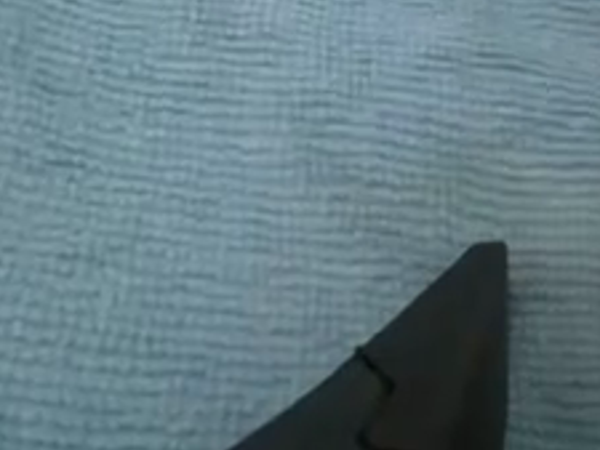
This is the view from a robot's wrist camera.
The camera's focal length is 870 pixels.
(1) If you measured from the camera, would pixel (569, 227) or pixel (414, 328) be closer?
Solution: pixel (414, 328)
(2) From where this photo was taken, how far away is pixel (582, 35)?
Solution: 12.2 centimeters
(3) How much distance separates the camera from pixel (225, 1)?
Solution: 12.4 centimeters
